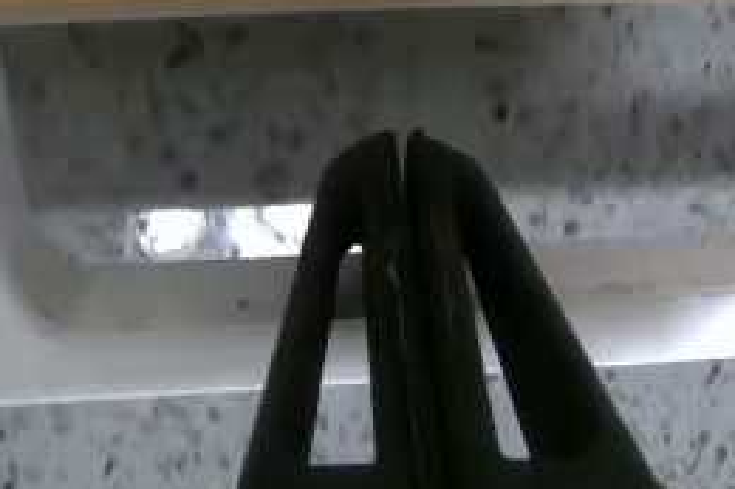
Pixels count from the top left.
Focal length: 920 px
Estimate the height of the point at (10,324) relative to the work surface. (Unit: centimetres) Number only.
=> 2.6
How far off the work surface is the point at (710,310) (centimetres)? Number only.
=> 3.3
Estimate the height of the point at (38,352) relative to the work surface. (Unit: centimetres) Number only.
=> 2.6
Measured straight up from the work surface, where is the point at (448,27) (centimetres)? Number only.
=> 0.0
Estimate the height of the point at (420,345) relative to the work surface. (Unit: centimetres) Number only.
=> 5.8
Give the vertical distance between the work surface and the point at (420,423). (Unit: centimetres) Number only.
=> 6.7
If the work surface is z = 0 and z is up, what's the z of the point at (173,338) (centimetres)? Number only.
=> 2.4
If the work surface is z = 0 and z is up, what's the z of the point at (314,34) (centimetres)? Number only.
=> 0.0
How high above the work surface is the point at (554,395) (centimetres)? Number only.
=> 6.4
